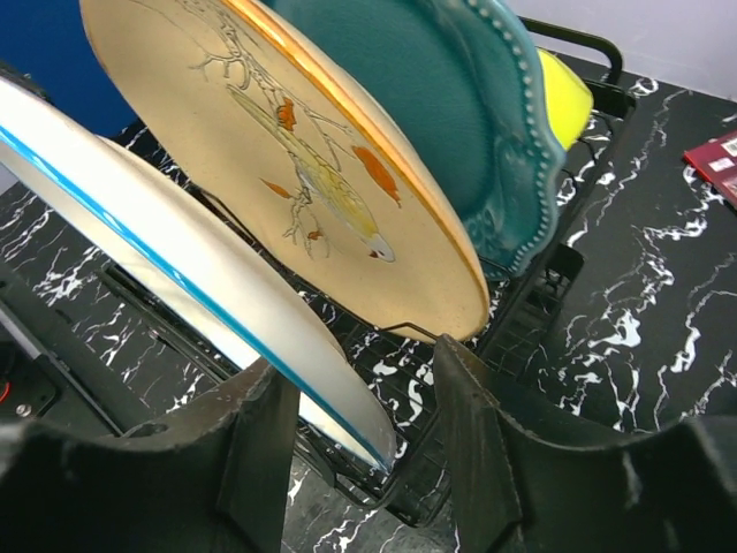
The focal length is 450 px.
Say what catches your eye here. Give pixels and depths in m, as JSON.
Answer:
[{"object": "small yellow-green bowl", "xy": [564, 92], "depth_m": 0.231}]

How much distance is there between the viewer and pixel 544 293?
0.47 metres

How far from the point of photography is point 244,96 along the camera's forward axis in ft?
0.57

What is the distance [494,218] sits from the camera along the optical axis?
202 mm

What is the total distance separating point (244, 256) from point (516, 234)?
0.13 m

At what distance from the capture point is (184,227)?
0.308ft

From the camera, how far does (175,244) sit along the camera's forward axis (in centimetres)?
9.1

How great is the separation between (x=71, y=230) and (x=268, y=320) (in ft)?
2.20

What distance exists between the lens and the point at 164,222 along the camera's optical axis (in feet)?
0.30

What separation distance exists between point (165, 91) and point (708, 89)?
649 mm

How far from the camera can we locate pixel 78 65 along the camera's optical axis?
2.050 feet

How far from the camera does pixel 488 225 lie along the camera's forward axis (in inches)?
8.22

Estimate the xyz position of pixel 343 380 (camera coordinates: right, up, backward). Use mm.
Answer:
(-7, -25, -113)

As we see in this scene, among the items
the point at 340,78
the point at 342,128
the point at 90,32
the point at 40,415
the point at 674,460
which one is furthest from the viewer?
the point at 40,415

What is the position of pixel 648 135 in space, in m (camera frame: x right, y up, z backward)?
(0.339, 0.179, -0.548)

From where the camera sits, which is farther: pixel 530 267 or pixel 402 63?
pixel 530 267

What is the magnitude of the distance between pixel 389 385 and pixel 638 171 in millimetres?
384

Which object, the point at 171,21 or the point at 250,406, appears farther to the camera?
the point at 171,21
